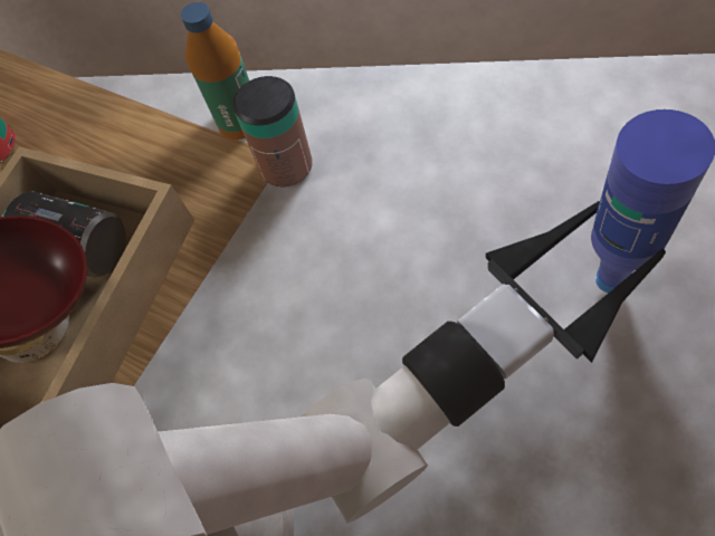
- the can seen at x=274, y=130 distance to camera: 60.3 cm
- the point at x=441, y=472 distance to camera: 54.4 cm
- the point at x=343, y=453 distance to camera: 39.9 cm
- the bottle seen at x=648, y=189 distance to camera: 38.6 cm
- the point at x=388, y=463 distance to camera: 42.5 cm
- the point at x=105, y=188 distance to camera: 66.4 cm
